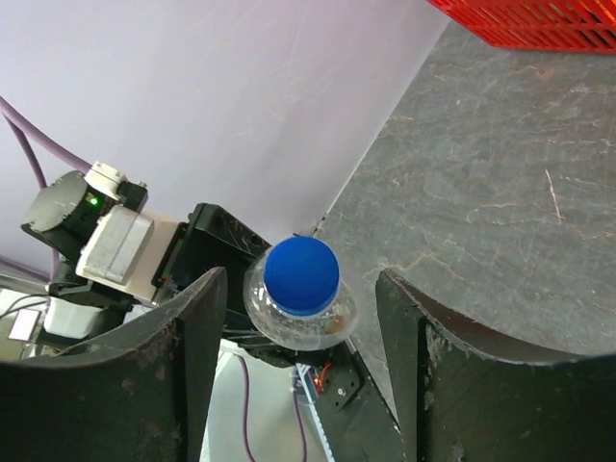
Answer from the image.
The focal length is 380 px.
<question>i need the depth for the blue cap near (301, 275)
Give it in cm. Tell me briefly.</question>
<answer>The z-distance from the camera to the blue cap near (301, 275) is 14.4 cm.</answer>
